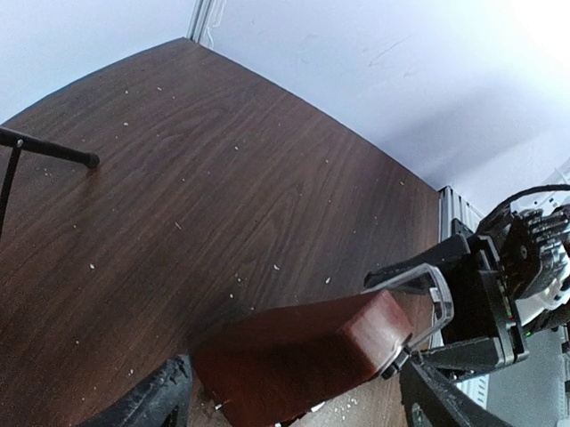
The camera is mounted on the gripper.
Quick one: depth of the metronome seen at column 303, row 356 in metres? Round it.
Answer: 0.13 m
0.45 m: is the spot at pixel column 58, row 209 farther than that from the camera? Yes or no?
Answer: no
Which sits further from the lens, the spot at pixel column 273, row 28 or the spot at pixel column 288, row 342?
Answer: the spot at pixel column 273, row 28
